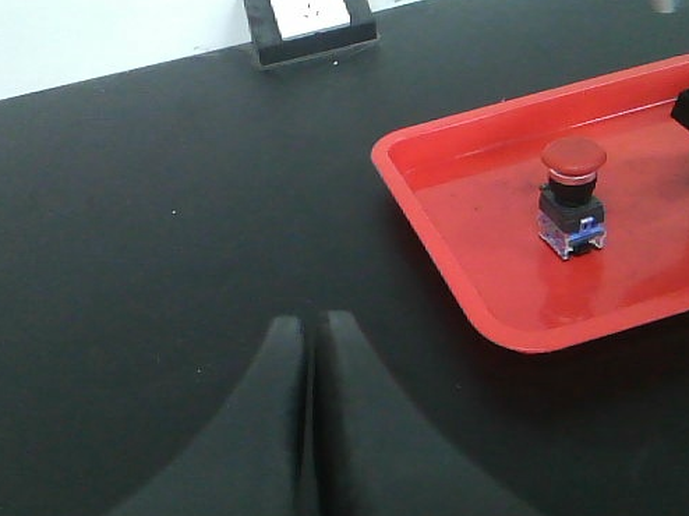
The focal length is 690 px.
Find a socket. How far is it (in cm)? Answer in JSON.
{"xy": [317, 13], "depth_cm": 82.6}
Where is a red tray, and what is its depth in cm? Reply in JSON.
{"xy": [685, 250], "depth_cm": 45.2}
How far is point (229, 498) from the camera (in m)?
0.066
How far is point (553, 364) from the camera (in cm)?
40.0
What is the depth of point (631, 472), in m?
0.342
